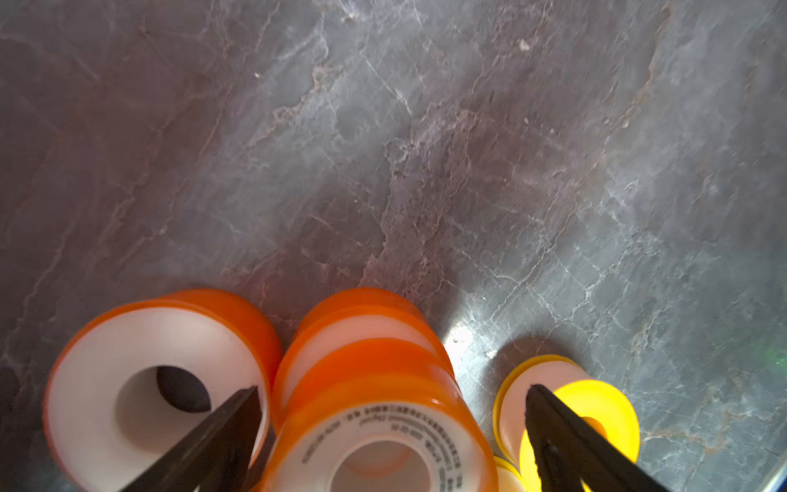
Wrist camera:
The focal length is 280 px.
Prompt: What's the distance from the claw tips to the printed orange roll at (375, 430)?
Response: 22 millimetres.

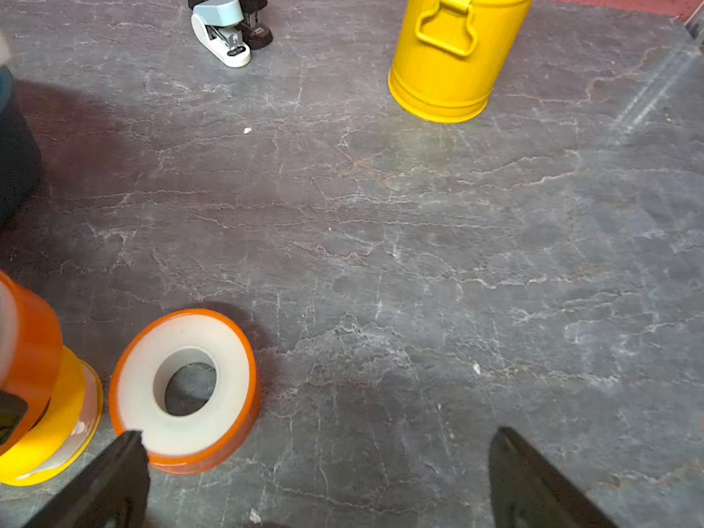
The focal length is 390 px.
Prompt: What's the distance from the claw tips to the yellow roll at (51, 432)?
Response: 141 millimetres.

